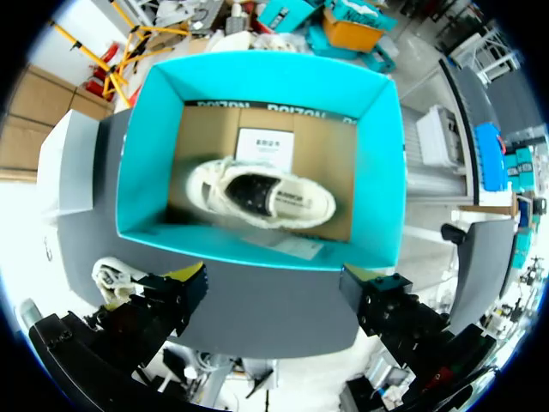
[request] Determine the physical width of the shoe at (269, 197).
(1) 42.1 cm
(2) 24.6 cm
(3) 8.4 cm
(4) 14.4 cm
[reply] 3
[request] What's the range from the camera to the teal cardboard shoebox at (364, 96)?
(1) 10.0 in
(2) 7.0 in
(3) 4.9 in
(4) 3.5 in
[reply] 1
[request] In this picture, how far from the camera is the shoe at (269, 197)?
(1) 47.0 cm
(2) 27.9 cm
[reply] 2
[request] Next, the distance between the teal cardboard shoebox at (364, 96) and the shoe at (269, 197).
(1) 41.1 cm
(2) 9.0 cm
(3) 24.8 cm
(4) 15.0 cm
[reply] 3
